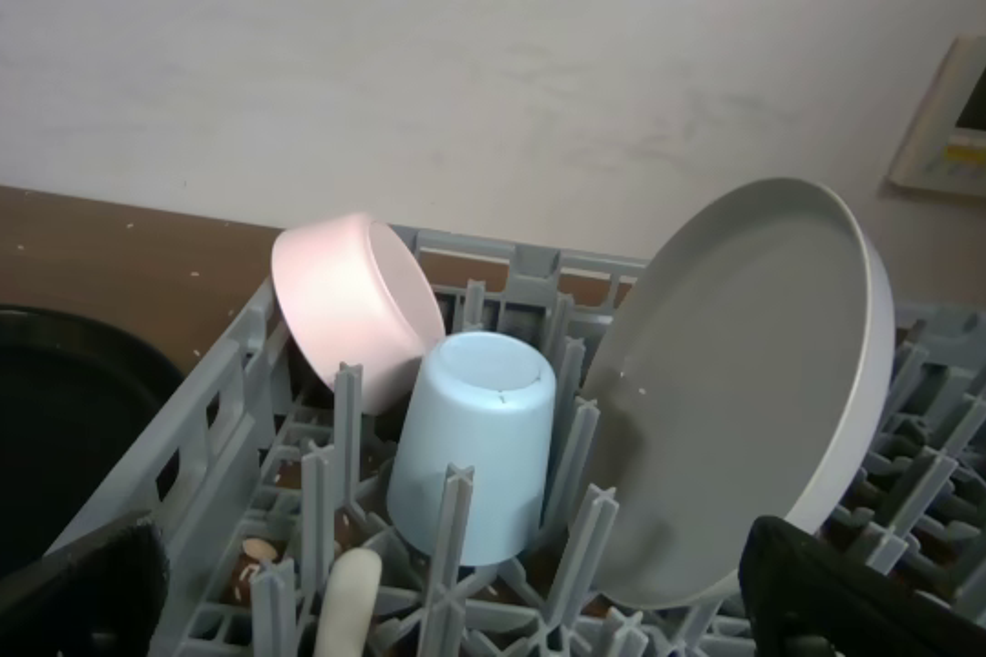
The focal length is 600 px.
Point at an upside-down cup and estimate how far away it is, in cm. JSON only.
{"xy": [477, 446], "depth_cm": 23.3}
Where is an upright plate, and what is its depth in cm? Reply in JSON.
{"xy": [744, 438], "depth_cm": 22.1}
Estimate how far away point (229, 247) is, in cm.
57.1
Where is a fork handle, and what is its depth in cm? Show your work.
Position in the image: (353, 597)
Edge pixels: (323, 598), (373, 610)
Span in pixels = √((373 − 323)² + (610 − 598)²) = 51 px
True span ≈ 2.0 cm
Distance from the camera = focal length × true span ÷ span in pixels = 600 × 2.0 ÷ 51 = 23.5 cm
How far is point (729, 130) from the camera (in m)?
0.538
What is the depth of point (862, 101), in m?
0.514
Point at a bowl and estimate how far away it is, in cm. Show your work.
Position in the image: (353, 292)
Edge pixels: (317, 223), (402, 393)
Span in pixels = √((402 − 317)² + (393 − 223)²) = 190 px
True span ≈ 9.8 cm
Distance from the camera = focal length × true span ÷ span in pixels = 600 × 9.8 ÷ 190 = 30.9 cm
